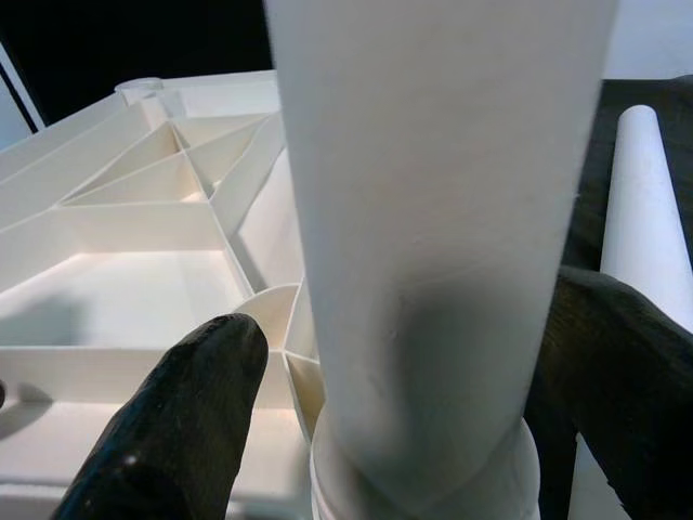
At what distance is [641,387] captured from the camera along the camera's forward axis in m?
0.065

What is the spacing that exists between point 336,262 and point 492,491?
53 millimetres

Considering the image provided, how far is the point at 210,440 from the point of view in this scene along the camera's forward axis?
0.069 metres

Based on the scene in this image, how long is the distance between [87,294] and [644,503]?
0.246m

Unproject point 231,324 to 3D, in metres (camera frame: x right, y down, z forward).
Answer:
(-0.024, 0.015, 0.092)

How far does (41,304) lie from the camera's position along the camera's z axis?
225mm

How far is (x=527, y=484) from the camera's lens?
0.278ft

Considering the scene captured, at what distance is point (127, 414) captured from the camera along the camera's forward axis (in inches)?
2.53

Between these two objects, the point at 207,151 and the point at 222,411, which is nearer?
the point at 222,411

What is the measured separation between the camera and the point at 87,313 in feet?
0.713

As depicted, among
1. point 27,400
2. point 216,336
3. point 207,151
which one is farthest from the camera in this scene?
point 207,151

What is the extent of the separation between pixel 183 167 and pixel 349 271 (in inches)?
10.67

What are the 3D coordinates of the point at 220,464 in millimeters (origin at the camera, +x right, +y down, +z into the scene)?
(-21, 34, 71)

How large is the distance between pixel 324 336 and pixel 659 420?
0.050m

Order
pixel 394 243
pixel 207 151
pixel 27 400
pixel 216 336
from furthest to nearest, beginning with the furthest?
pixel 207 151 → pixel 27 400 → pixel 216 336 → pixel 394 243

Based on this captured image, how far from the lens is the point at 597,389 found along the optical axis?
0.240 ft

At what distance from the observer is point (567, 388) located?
8.0 cm

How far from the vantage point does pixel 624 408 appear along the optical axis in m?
0.068

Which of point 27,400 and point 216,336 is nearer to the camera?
point 216,336

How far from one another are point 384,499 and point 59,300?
0.715 feet

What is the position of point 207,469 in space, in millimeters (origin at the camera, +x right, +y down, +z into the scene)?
(-21, 33, 67)

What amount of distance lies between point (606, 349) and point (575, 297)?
1.1 centimetres
